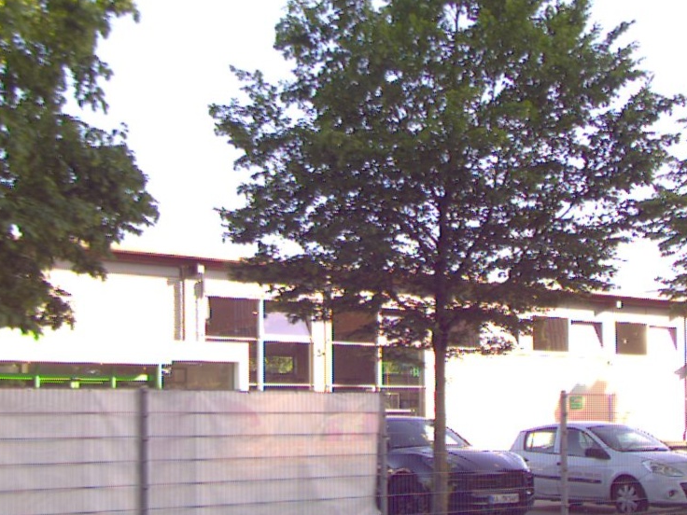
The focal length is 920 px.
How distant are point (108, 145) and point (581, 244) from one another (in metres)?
4.88

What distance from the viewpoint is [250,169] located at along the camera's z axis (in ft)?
33.2

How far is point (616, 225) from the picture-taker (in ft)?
35.5

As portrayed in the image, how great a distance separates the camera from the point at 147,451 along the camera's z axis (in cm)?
785

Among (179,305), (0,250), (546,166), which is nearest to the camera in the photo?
(0,250)

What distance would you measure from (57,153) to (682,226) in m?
10.8

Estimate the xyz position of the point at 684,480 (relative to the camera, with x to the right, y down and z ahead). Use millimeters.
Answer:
(4283, 2687, 11511)

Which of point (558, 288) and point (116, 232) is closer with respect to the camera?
point (116, 232)

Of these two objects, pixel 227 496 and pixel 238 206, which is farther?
pixel 238 206

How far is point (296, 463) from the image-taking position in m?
8.54

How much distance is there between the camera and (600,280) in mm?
9855

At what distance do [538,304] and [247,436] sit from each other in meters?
5.23

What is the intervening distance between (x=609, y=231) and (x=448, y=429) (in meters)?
2.93

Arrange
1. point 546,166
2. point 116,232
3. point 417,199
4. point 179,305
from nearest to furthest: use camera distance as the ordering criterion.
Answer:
point 116,232 < point 546,166 < point 417,199 < point 179,305

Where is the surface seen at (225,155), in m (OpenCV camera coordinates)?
(-1.25, -1.02, 9.79)

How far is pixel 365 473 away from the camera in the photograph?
8.98 m

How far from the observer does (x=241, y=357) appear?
2696 cm

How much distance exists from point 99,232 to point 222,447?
2176 mm

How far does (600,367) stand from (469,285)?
31696 mm

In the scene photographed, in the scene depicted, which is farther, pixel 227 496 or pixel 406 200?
pixel 406 200

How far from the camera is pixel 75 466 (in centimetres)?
739

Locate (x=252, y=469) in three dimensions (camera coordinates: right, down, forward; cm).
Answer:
(-84, 188, 828)

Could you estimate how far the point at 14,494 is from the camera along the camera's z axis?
711 centimetres
